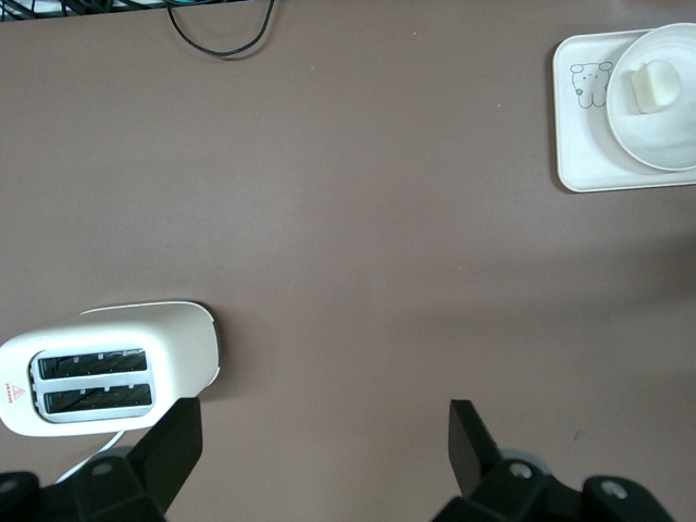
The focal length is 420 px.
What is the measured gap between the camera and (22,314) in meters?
0.65

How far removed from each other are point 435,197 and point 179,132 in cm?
39.1

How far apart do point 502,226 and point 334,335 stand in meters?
0.30

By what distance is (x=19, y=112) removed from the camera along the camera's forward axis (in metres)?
0.62

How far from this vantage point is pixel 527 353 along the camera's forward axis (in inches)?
25.05

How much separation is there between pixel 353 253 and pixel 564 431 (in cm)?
42.4

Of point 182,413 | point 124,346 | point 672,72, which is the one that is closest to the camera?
point 182,413

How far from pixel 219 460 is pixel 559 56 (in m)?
0.80

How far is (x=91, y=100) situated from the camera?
2.038 ft

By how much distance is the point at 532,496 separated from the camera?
95 millimetres

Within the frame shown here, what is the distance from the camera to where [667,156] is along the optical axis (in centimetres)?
60.8

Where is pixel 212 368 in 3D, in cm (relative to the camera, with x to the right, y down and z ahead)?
(-20.0, 14.8, 60.6)

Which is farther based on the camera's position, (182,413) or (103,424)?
(103,424)

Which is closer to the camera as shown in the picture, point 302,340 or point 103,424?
point 103,424

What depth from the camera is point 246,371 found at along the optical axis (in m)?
0.65

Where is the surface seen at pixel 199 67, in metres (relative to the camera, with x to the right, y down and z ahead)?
(-0.223, -0.291, 0.616)

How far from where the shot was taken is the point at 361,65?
612 millimetres
